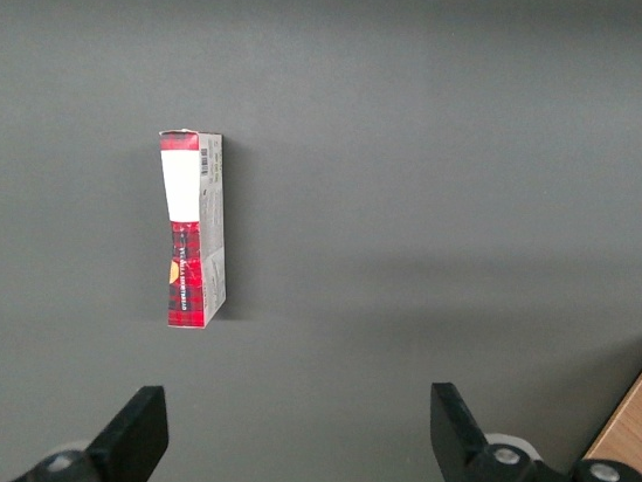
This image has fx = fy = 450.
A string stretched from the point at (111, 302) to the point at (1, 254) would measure 5.7 inches.
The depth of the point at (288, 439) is 24.2 inches.
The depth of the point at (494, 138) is 20.7 inches.
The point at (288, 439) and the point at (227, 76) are 18.5 inches apart.
